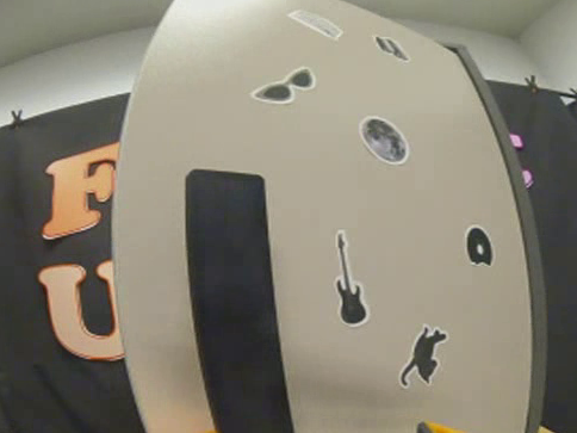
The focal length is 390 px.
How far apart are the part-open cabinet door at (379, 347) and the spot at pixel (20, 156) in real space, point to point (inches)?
Roughly 45.6 inches
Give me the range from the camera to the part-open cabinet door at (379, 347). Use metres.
Roughly 0.176 metres
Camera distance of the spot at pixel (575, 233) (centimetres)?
Roughly 84.1 centimetres
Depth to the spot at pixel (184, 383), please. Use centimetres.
Roughly 12.7 centimetres
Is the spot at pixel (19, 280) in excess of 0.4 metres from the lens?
Yes
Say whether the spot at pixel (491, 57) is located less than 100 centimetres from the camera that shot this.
No
